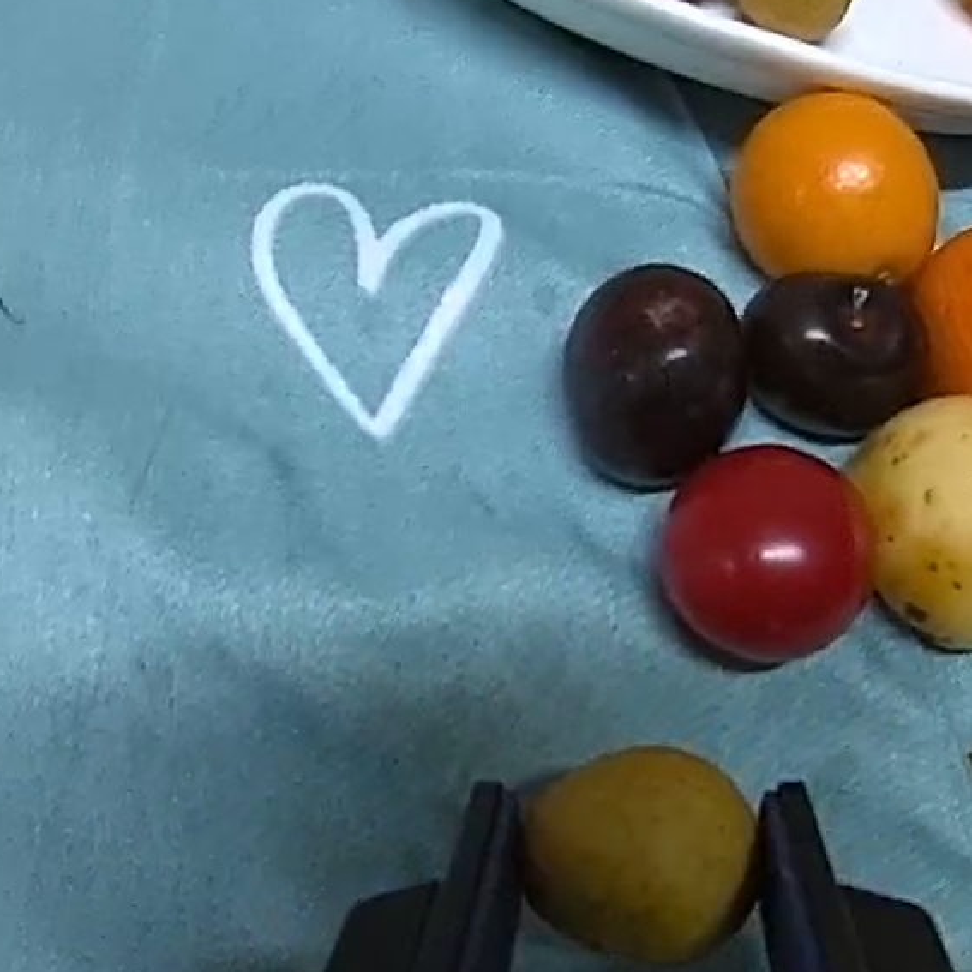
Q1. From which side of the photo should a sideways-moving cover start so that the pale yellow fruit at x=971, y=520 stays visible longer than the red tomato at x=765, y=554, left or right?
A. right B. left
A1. B

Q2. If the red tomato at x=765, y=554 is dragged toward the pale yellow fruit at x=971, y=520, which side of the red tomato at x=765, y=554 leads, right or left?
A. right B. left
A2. A

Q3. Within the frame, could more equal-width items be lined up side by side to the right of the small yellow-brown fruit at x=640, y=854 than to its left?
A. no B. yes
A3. A

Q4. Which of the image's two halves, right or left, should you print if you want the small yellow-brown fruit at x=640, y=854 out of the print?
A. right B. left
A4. B

